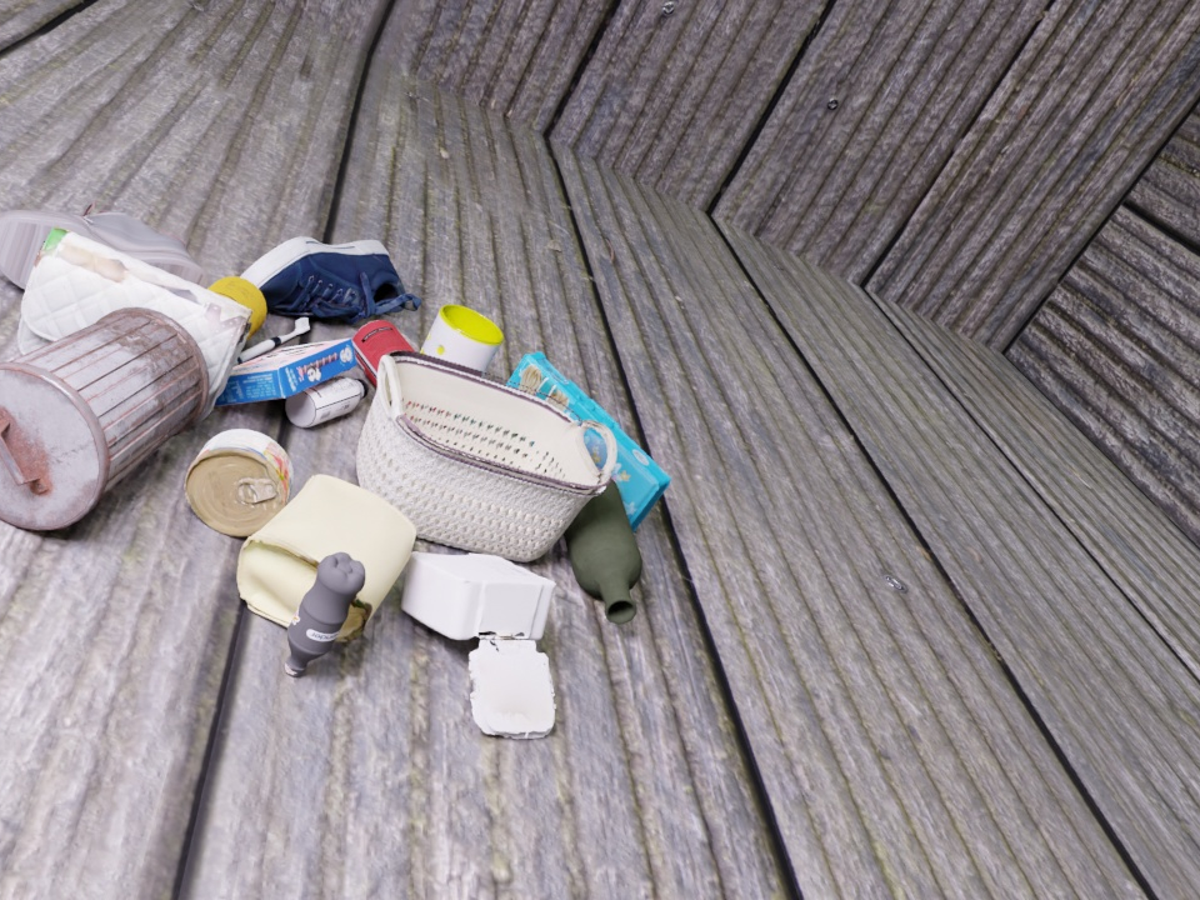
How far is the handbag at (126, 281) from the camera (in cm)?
105.4
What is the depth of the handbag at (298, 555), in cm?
93.0
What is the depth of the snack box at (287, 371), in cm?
118.5
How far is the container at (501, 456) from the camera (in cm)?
114.4
